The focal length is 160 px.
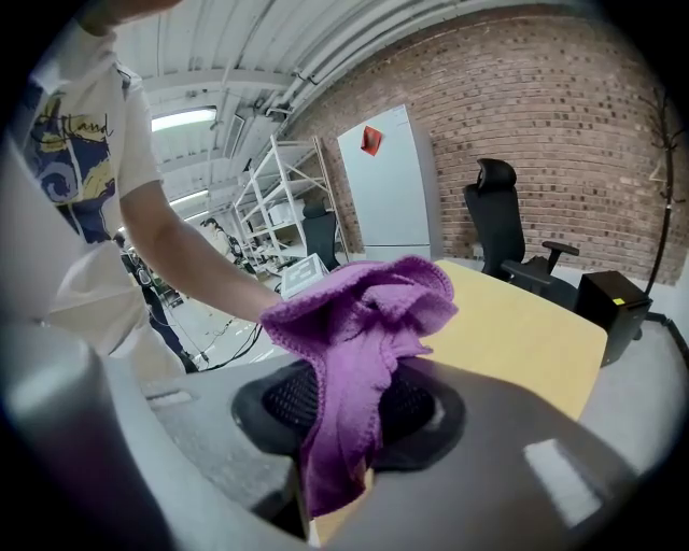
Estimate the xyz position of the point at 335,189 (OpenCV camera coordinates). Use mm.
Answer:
(-149, -1039, 1947)

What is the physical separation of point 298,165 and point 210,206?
455.3 centimetres

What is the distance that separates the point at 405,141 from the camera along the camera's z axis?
71.2cm

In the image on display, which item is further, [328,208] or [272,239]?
[272,239]

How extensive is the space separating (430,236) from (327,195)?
1.573m

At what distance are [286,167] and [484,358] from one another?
282.3 centimetres

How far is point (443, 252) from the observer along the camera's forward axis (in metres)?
1.338

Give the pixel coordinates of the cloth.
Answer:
(361, 335)

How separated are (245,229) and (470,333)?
4.856 metres

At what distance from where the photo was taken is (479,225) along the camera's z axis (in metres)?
0.668

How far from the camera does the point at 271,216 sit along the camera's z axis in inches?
84.63

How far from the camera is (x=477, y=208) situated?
656mm

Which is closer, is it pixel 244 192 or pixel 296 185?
pixel 296 185

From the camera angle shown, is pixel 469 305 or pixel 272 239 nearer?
pixel 469 305

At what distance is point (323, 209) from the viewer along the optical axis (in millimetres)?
1378

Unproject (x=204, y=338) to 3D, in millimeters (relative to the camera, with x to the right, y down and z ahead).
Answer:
(-2016, 945, 1769)

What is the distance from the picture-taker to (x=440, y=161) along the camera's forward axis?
3.473 feet

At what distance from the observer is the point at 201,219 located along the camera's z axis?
4.361 meters
